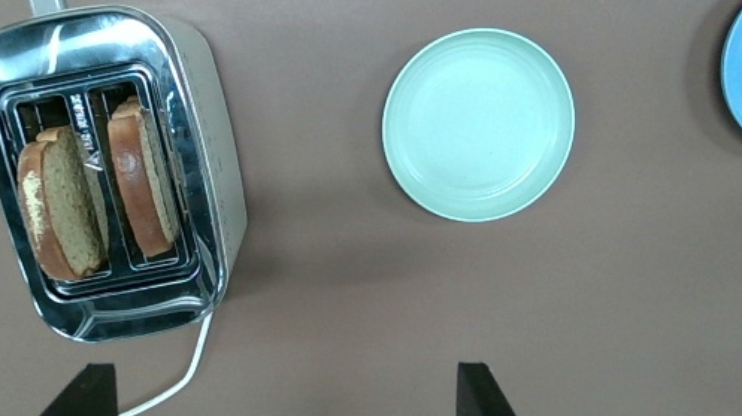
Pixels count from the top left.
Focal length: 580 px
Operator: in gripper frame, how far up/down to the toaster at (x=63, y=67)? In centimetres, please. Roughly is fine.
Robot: 10 centimetres up
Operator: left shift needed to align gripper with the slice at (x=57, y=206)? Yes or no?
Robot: Yes
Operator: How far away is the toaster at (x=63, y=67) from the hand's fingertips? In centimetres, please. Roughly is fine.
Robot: 32 centimetres
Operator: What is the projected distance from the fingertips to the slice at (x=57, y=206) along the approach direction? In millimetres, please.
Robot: 225 millimetres
